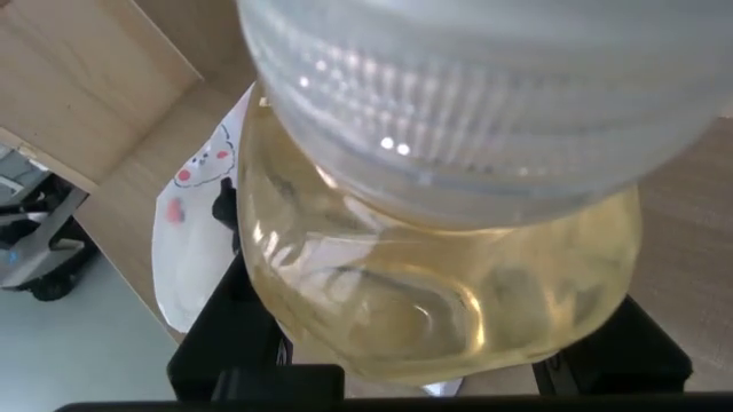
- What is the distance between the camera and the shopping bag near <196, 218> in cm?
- Estimated at 40.1 centimeters.
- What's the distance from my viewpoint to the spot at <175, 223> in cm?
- It's roughly 38.5 centimeters from the lens.
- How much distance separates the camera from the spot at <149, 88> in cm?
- Roughly 65.6 centimeters from the viewpoint.
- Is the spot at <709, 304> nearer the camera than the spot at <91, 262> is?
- Yes
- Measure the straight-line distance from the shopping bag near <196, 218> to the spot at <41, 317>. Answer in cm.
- Looks like 158.9 centimeters.
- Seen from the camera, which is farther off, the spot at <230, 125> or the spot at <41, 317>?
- the spot at <41, 317>
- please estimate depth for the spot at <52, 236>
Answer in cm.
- That's 142.0 centimeters.
